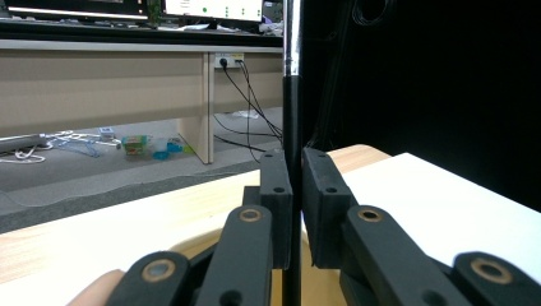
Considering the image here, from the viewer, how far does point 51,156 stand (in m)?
1.642

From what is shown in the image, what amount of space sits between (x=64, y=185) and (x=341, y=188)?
5.610 ft

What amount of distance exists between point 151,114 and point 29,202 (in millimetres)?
675

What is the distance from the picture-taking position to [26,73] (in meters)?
1.066

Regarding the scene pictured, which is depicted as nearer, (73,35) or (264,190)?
(264,190)

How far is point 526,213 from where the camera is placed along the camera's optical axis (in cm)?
38.3

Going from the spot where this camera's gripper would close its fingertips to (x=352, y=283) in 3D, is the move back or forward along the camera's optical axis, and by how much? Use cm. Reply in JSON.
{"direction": "back", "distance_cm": 4.3}

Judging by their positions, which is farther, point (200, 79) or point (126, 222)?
point (200, 79)

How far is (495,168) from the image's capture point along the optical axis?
853mm

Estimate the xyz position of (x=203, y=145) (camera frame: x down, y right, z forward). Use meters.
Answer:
(-0.044, -0.407, 1.682)

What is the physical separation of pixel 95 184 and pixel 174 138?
63.5 centimetres

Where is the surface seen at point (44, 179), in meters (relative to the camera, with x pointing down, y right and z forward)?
(0.135, -1.185, 1.436)

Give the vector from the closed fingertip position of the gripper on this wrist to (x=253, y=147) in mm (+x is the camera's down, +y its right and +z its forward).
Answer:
(-50, -133, 1848)

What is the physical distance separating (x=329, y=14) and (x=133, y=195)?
49.57 inches

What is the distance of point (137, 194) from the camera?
4.571 feet

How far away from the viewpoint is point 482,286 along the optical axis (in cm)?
5.1

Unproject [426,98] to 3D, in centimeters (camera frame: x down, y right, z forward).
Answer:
(-19.5, 55.8, 98.6)

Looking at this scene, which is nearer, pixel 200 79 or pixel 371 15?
pixel 371 15

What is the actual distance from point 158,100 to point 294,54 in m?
1.411

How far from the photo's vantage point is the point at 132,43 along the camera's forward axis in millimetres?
817

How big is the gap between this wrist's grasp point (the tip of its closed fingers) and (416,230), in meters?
0.284

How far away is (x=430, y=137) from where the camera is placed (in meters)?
1.001

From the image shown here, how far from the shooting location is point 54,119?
119.2cm

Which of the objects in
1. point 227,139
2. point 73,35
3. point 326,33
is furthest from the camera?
point 227,139

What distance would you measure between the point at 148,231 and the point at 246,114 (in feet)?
6.878

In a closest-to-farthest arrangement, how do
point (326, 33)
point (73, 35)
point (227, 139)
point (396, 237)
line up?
point (396, 237)
point (73, 35)
point (326, 33)
point (227, 139)

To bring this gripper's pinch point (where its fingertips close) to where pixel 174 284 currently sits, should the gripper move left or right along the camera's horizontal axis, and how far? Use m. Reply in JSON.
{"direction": "left", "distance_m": 0.028}
